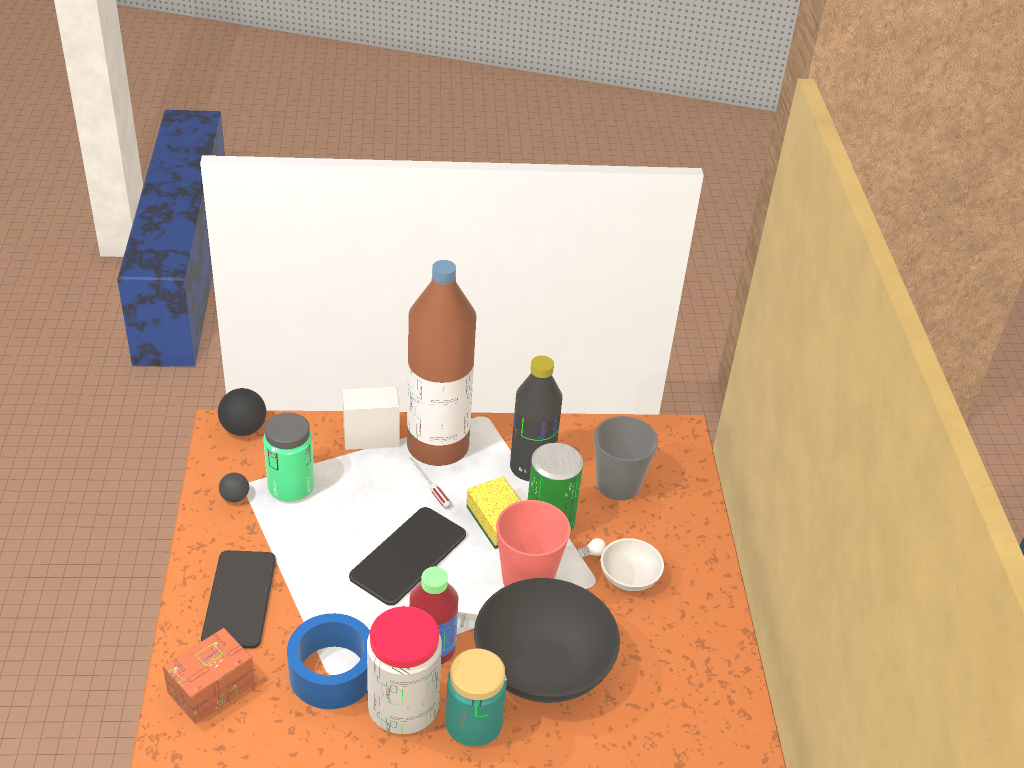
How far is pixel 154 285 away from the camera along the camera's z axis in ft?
9.05

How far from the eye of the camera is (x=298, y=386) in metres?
2.27

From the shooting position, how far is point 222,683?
4.933 ft

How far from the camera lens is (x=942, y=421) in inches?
45.36

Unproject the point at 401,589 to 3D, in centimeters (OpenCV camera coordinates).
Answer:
(-13.9, 25.8, 166.1)

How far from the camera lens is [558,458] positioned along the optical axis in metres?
1.69

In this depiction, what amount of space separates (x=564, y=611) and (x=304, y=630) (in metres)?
0.32

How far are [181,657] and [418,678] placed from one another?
28.4cm

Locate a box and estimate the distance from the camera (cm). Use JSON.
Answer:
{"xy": [371, 418], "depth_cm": 181.5}

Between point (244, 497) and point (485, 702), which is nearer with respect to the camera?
point (485, 702)

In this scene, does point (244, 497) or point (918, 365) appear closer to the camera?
point (918, 365)

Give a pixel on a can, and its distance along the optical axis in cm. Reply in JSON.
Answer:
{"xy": [557, 478], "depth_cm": 166.7}

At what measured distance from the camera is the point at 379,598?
5.420 ft

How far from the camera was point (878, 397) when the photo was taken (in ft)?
4.29

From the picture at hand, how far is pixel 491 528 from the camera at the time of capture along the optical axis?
171.8 cm

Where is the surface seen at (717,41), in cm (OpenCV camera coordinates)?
(59.0, -98.4, 380.5)

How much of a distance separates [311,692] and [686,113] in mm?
2717

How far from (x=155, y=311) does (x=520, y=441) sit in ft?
4.26

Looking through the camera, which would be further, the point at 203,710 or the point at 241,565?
the point at 241,565
